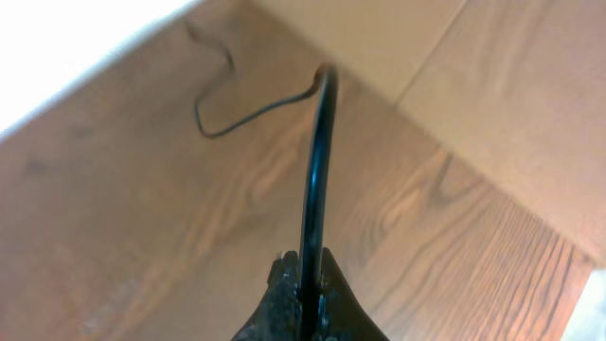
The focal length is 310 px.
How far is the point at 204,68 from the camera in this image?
52.0cm

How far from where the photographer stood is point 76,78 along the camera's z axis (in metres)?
0.489

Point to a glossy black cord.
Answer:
(317, 161)

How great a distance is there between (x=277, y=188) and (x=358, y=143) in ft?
0.495

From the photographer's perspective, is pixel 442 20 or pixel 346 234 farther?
pixel 346 234

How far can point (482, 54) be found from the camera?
36.7cm

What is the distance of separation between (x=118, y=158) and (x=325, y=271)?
18.42 inches

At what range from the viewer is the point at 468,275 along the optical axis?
0.448 metres

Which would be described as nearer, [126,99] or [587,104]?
[587,104]

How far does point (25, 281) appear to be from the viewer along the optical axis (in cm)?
39.0

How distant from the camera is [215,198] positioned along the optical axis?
0.450 meters

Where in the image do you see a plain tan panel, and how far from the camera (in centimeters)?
[454,76], 41.5 centimeters

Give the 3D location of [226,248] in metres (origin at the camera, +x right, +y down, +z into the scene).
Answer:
(-0.102, 0.111, 0.428)

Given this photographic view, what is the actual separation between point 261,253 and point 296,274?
367mm

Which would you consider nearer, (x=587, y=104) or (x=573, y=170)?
(x=587, y=104)

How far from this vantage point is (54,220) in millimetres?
417

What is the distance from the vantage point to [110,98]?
485 millimetres

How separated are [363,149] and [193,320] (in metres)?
0.347

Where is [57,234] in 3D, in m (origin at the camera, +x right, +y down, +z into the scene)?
(-0.329, 0.088, 0.412)
